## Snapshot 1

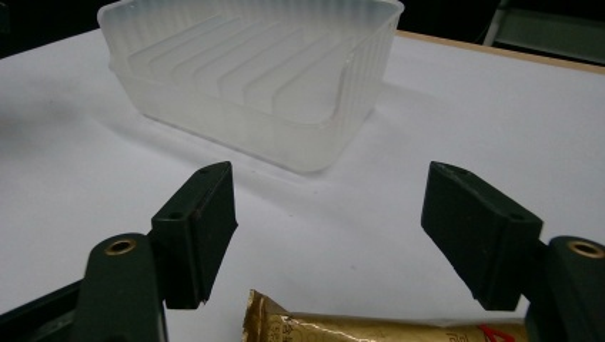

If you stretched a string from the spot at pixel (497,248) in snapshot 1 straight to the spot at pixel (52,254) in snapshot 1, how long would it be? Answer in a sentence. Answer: Measured point to point, the spot at pixel (497,248) in snapshot 1 and the spot at pixel (52,254) in snapshot 1 are 9.5 in apart.
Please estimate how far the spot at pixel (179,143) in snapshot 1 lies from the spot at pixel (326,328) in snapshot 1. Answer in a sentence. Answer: The straight-line distance between the spot at pixel (179,143) in snapshot 1 and the spot at pixel (326,328) in snapshot 1 is 8.1 in.
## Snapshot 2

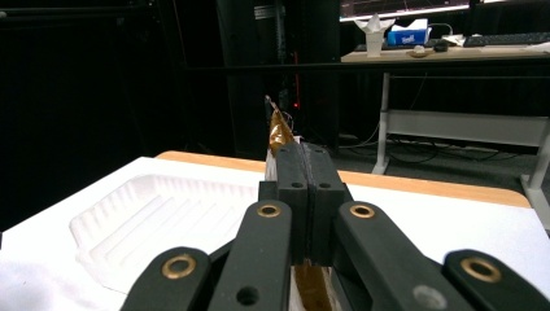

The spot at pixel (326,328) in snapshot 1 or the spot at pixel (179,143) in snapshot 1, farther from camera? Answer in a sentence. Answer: Of the spot at pixel (326,328) in snapshot 1 and the spot at pixel (179,143) in snapshot 1, the camera is farther from the spot at pixel (179,143) in snapshot 1.
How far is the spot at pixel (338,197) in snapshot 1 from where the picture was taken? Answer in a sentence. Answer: Measured from the camera, the spot at pixel (338,197) in snapshot 1 is 8.8 in away.
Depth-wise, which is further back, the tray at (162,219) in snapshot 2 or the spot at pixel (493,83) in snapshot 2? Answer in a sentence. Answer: Of the tray at (162,219) in snapshot 2 and the spot at pixel (493,83) in snapshot 2, the camera is farther from the spot at pixel (493,83) in snapshot 2.
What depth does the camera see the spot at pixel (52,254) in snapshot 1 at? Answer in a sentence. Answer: The depth of the spot at pixel (52,254) in snapshot 1 is 7.7 in.
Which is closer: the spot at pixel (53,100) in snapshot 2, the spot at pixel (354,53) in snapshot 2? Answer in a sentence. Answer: Of the spot at pixel (354,53) in snapshot 2 and the spot at pixel (53,100) in snapshot 2, the one nearer the lens is the spot at pixel (53,100) in snapshot 2.
